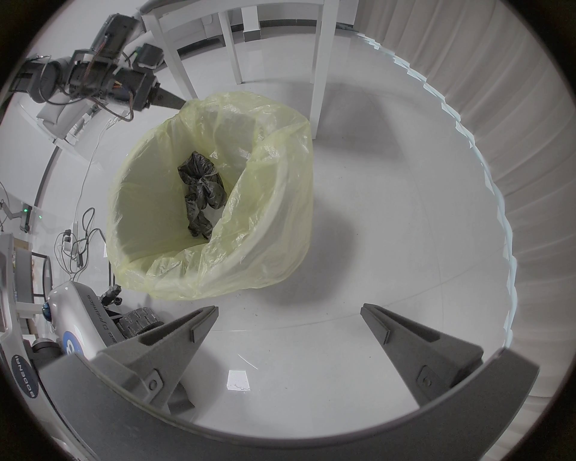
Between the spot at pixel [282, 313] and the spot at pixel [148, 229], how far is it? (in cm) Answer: 30.1 cm
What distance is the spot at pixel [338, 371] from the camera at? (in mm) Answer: 289 mm
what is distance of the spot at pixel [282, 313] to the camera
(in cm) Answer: 32.5 cm
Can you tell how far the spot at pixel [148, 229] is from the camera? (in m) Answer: 0.153 m
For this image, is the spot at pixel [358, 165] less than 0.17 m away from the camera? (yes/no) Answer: No
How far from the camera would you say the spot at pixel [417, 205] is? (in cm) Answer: 38.0 cm
